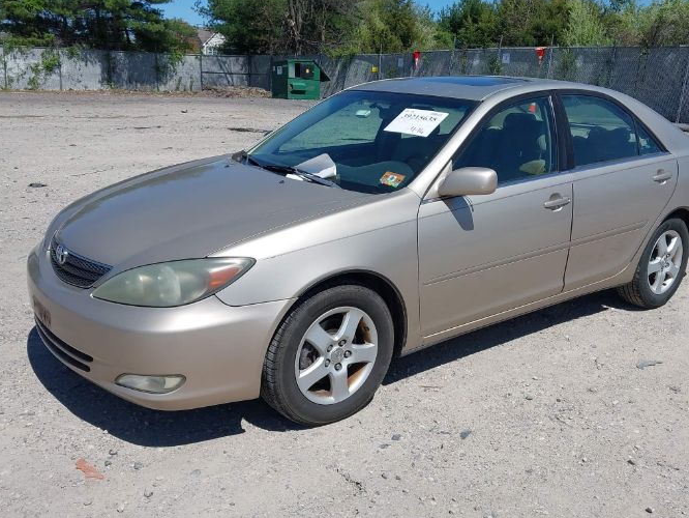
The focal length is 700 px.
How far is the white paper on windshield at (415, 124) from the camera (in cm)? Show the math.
Endpoints: (383, 130), (448, 113)
True size ≈ 39.4 cm
Size in pixels = √((448 - 383)² + (130 - 113)²) = 67 px
Distance = focal length × true size / size in pixels = 700 × 39.4 / 67 = 411.6 cm
